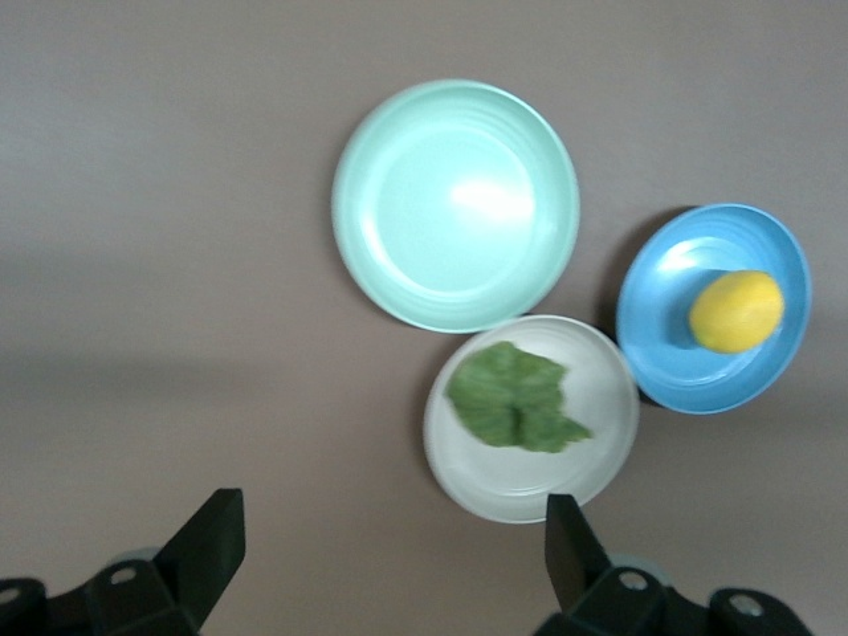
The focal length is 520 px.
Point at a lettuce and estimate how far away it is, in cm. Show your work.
Position in the image: (513, 396)
Opposite edges: (491, 346), (536, 451)
Apparent size = sqrt((536 - 491)**2 + (451 - 346)**2) = 114 px
Physical size ~ 10.5 cm
Distance from the camera = focal length * physical size / apparent size = 520 * 10.5 / 114 = 47.9 cm
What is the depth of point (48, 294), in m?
0.393
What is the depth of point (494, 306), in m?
0.442
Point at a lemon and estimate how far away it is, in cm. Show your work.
Position in the image: (736, 312)
Opposite edges: (719, 278), (754, 348)
Apparent size = sqrt((754 - 719)**2 + (348 - 278)**2) = 78 px
Physical size ~ 6.7 cm
Distance from the camera = focal length * physical size / apparent size = 520 * 6.7 / 78 = 44.7 cm
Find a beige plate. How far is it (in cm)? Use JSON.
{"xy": [604, 465], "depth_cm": 48.9}
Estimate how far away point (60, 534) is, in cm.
42.8
